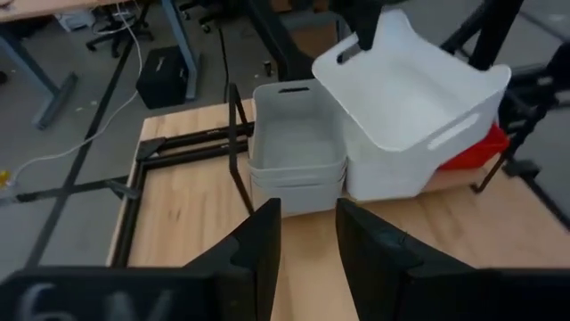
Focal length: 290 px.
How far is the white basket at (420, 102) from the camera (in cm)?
38.1
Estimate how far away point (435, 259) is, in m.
0.063
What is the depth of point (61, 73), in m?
2.751
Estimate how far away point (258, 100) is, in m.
0.535
